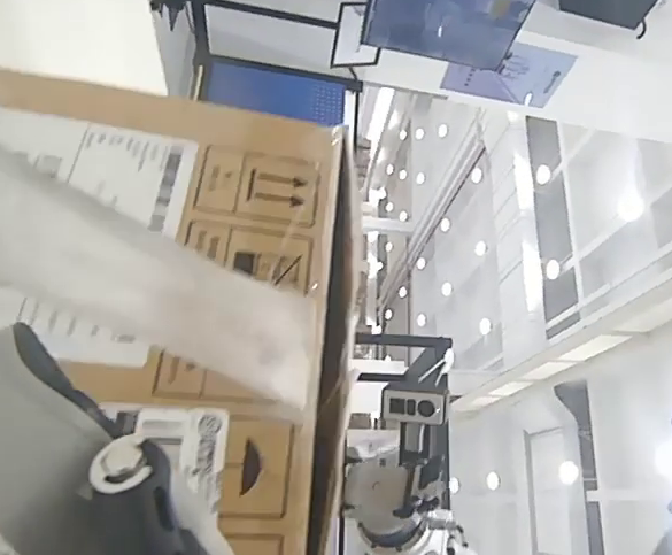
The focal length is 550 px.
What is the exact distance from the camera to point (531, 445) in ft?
18.358

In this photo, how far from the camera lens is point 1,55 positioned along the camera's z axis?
0.954ft

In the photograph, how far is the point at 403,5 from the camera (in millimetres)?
2766

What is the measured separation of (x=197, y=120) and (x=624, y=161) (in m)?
5.709

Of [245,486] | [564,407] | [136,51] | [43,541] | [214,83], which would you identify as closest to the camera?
[43,541]

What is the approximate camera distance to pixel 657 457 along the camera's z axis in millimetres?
4486

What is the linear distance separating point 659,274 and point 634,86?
2015 mm

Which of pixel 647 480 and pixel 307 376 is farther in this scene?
pixel 647 480

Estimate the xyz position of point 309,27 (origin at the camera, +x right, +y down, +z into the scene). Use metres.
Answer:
(-0.161, -1.577, 3.613)

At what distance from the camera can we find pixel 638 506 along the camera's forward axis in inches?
175.55

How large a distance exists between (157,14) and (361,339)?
8.142ft

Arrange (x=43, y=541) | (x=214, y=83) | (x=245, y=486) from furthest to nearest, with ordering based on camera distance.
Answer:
(x=214, y=83), (x=245, y=486), (x=43, y=541)

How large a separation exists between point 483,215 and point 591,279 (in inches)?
56.60

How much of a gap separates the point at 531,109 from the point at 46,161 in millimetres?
4355

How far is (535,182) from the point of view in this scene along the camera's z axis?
5509mm

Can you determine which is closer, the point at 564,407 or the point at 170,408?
the point at 170,408

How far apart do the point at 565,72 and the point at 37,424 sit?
424.8 centimetres

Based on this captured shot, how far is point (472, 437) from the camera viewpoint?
628.6 centimetres

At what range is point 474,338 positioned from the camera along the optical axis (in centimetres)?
620.2

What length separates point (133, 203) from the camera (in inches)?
9.52

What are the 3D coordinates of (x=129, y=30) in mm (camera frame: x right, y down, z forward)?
(-161, -195, 473)

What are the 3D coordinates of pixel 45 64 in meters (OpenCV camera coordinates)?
(-0.159, -0.117, 0.336)

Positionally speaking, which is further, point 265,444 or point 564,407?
point 564,407
